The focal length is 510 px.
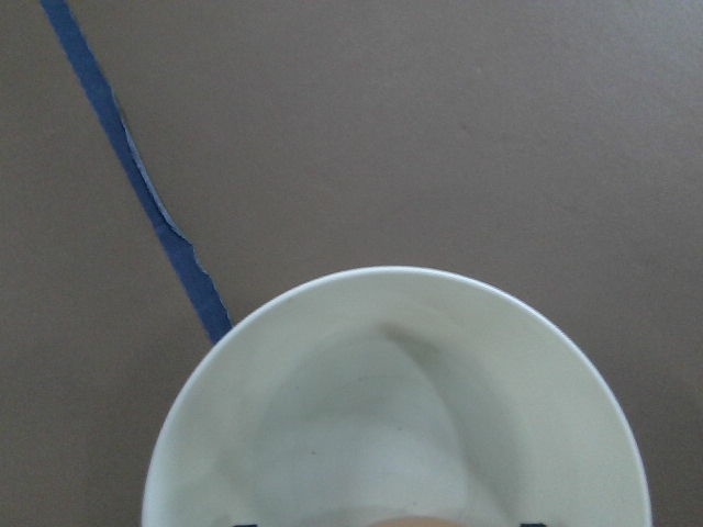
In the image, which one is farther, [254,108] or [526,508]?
[254,108]

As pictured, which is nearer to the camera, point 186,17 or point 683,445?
point 683,445

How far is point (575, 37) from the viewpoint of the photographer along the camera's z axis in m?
0.21

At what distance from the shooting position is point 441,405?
0.18m

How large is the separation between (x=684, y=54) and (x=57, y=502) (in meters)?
0.29

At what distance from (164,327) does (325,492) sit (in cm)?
8.0

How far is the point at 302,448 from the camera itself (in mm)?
178

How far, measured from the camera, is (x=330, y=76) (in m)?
0.20

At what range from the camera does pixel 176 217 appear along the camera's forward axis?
0.19 m

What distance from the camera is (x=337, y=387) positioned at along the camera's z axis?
0.18 m

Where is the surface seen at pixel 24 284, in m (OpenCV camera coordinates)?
(-0.115, 0.006, 0.180)

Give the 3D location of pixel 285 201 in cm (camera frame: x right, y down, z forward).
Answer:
(-2.5, -2.4, 19.0)

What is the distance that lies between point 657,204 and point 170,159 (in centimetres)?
18.5

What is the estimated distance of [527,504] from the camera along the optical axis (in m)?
0.17

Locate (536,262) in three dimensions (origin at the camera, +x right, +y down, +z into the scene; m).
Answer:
(0.068, -0.001, 0.190)

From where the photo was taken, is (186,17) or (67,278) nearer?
(67,278)

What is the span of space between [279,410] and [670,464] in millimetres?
138

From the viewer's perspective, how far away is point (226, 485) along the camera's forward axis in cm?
16.7

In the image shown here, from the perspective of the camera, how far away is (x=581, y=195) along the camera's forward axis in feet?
0.64

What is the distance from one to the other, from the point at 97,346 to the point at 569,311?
0.17m

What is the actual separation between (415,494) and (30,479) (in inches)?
5.09
